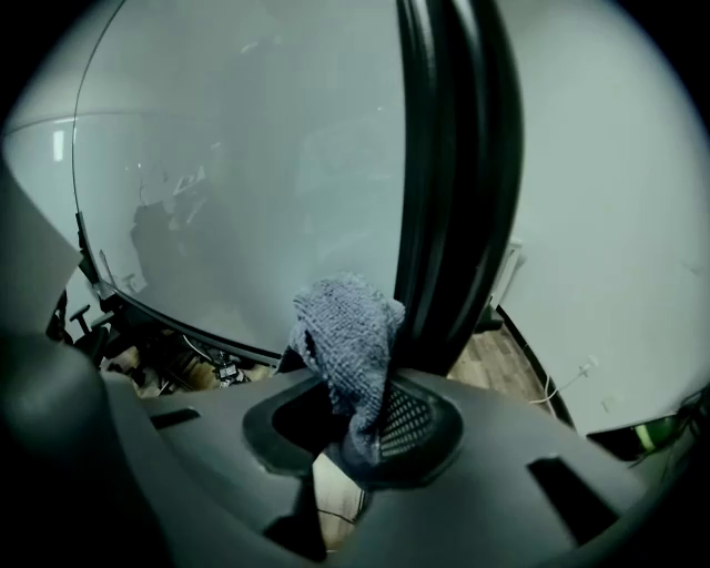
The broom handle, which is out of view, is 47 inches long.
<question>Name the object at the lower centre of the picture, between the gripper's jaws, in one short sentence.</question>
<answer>It is a crumpled, textured blue-grey cloth.</answer>
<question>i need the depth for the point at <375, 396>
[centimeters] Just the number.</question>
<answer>7.7</answer>
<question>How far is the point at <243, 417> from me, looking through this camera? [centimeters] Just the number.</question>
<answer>4.4</answer>
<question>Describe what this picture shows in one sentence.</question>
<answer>A wide-angle view from a gripper shows a blue-grey cloth held against a glossy, pale panel with a black edge, with a wooden floor and some clutter visible beyond.</answer>
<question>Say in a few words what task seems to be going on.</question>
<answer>Wiping a glossy surface with a cloth.</answer>
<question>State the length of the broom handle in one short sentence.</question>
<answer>The broom handle is 47 inches long.</answer>
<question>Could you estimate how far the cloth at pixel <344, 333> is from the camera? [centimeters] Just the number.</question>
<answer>8.3</answer>
